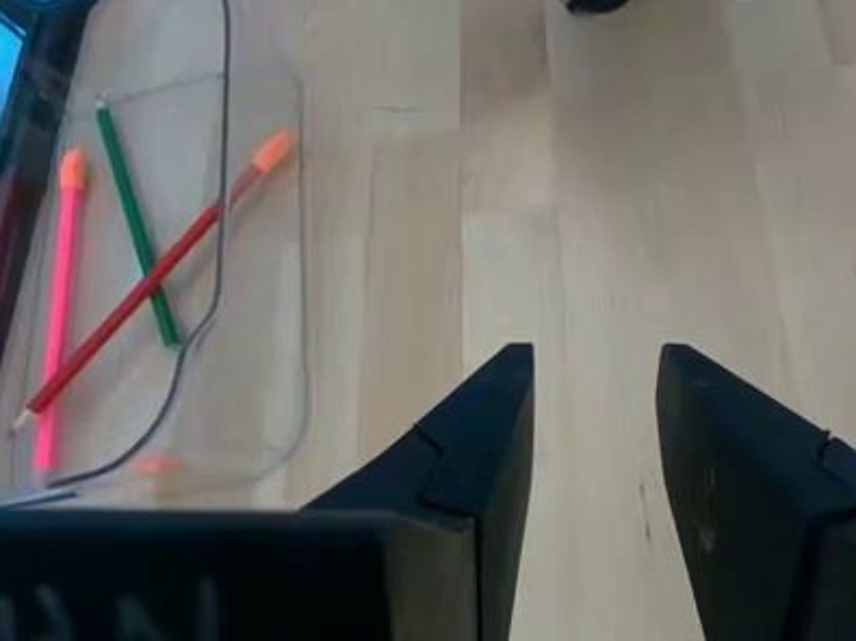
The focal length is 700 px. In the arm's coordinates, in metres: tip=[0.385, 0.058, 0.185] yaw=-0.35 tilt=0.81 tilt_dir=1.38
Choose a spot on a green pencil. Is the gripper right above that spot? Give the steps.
Green pencil: pixel (146, 254)
Spot straight below the gripper: (639, 509)
Offset right in the image ≈ -0.242 m
Offset up in the image ≈ 0.126 m
Image right, in the arm's axes = (cos(yaw), sin(yaw)) = (cos(-0.35), sin(-0.35)) = (0.939, -0.343)
Image up, in the arm's axes = (-sin(yaw), cos(yaw)) = (0.343, 0.939)
Move = offset right × image right + offset up × image up = -0.242 × (0.939, -0.343) + 0.126 × (0.343, 0.939) = (-0.184, 0.201) m
Goal = tip + move = (0.385, 0.058) + (-0.184, 0.201) = (0.201, 0.259) m
Length of the move = √((-0.184)² + 0.201²) = 0.273 m
Lined up (within 0.02 m)? 0.273 ≥ 0.02, so no
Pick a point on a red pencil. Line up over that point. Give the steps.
Red pencil: pixel (271, 154)
Spot straight below the gripper: (639, 509)
Offset right in the image ≈ -0.178 m
Offset up in the image ≈ 0.176 m
Image right, in the arm's axes = (cos(yaw), sin(yaw)) = (cos(-0.35), sin(-0.35)) = (0.939, -0.343)
Image up, in the arm's axes = (-sin(yaw), cos(yaw)) = (0.343, 0.939)
Move = offset right × image right + offset up × image up = -0.178 × (0.939, -0.343) + 0.176 × (0.343, 0.939) = (-0.107, 0.226) m
Goal = tip + move = (0.385, 0.058) + (-0.107, 0.226) = (0.278, 0.284) m
Length of the move = √((-0.107)² + 0.226²) = 0.250 m
Lined up to begin with (within 0.02 m)? 0.250 ≥ 0.02, so no
